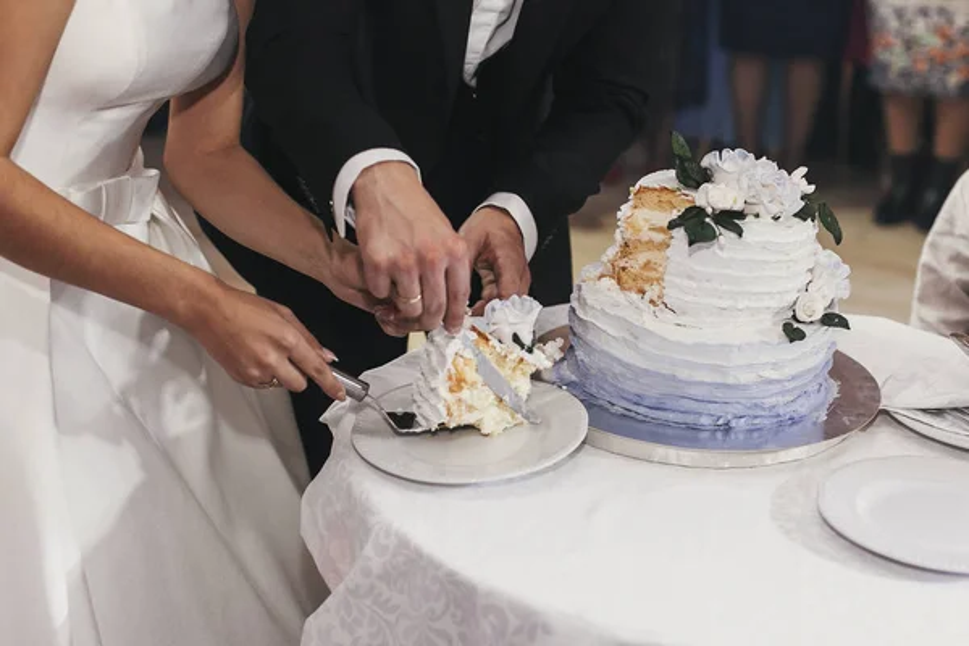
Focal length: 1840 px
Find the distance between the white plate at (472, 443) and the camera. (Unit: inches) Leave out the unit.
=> 64.1
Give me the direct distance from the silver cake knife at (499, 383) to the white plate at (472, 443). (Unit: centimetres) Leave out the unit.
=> 5.9
